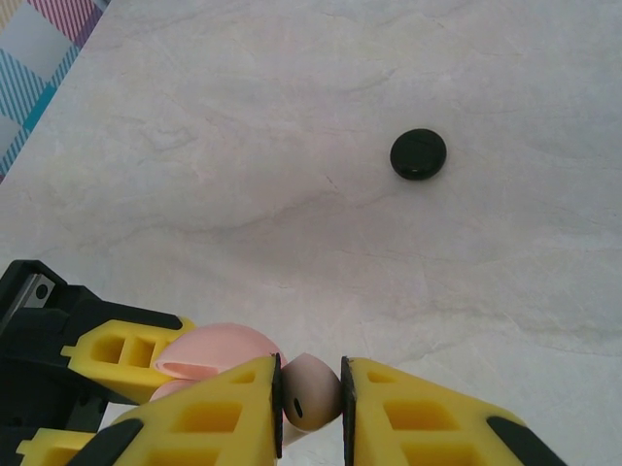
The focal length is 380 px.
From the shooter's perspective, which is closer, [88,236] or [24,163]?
[88,236]

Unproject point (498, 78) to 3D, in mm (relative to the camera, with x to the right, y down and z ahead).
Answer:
(181, -148, 358)

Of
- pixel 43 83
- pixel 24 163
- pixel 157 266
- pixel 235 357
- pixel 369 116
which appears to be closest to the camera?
pixel 235 357

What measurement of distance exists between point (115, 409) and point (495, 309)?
361 millimetres

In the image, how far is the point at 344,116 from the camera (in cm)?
40.3

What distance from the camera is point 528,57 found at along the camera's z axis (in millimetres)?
355

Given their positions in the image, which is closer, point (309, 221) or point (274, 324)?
point (274, 324)

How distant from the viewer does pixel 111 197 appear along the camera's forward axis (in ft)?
1.579

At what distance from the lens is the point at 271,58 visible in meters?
0.469

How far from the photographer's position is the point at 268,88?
453 mm

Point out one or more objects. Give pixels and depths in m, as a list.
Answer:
- black round case (418, 153): 0.340 m

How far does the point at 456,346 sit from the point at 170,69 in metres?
0.500

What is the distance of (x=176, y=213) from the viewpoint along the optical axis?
1.429 ft

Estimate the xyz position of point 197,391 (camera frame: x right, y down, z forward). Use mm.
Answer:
(-21, 30, 72)

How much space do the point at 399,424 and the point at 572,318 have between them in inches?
10.67

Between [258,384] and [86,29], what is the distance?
32.83 inches

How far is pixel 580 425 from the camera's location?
25.2cm

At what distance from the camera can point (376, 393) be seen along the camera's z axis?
0.229ft
